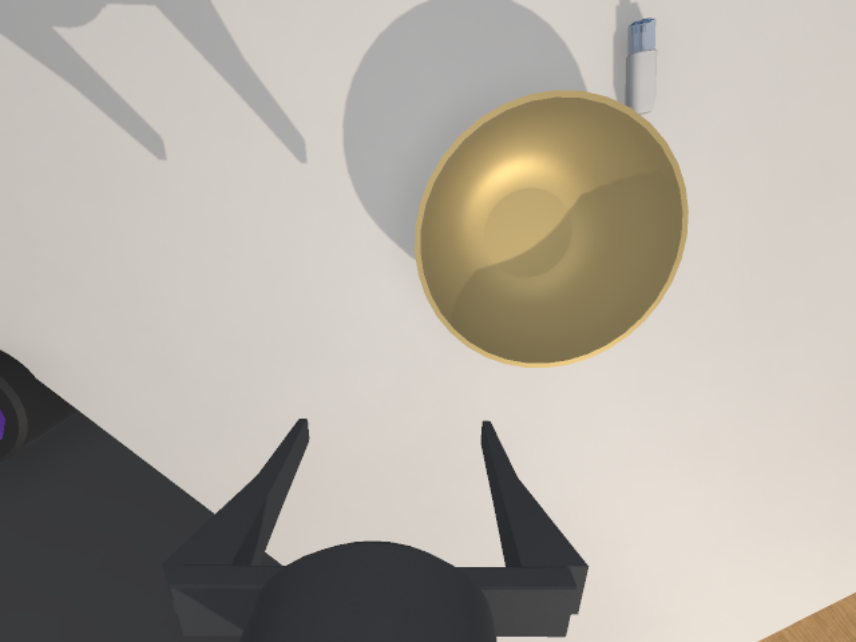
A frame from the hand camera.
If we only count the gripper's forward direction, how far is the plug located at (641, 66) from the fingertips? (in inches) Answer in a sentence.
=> To be level with the plug located at (641, 66), the gripper must still advance 4.2 inches.
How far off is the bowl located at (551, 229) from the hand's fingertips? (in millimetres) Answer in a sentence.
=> The straight-line distance between the gripper tips and the bowl located at (551, 229) is 164 millimetres.
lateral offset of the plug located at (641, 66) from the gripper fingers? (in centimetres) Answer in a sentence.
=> To line the gripper up with the plug located at (641, 66), it needs to move 13.3 centimetres to the right.
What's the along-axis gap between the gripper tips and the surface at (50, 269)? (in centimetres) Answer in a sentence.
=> The approach depth from the fingertips to the surface at (50, 269) is about 11.4 centimetres.
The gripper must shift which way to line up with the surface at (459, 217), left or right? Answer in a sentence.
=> Relative to the end effector, the surface at (459, 217) falls on the right.
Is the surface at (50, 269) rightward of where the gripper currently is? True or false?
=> false
